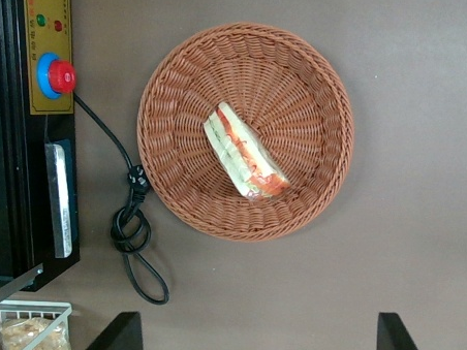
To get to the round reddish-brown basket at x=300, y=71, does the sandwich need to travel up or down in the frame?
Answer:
Up.
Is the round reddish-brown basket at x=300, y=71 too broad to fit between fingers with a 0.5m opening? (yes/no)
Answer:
No.
